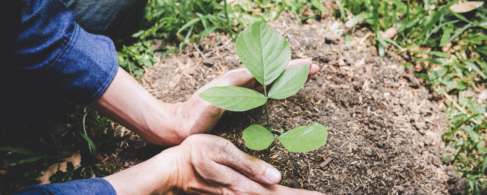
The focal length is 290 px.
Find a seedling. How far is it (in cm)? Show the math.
Position in the image: (266, 72)
Edges: (246, 29), (289, 150)
Size in pixels = sqrt((289 - 246)^2 + (150 - 29)^2) = 128 px
Real size: about 12.5 cm
Depth = focal length * real size / size in pixels = 290 * 12.5 / 128 = 28.3 cm
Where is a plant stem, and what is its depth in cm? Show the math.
Position in the image: (267, 116)
Edges: (265, 84), (269, 154)
Size in pixels = sqrt((269 - 265)^2 + (154 - 84)^2) = 70 px
Real size: about 7.0 cm
Depth = focal length * real size / size in pixels = 290 * 7.0 / 70 = 29.0 cm
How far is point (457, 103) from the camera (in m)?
0.437
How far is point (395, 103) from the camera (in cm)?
40.1
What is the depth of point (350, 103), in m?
0.383
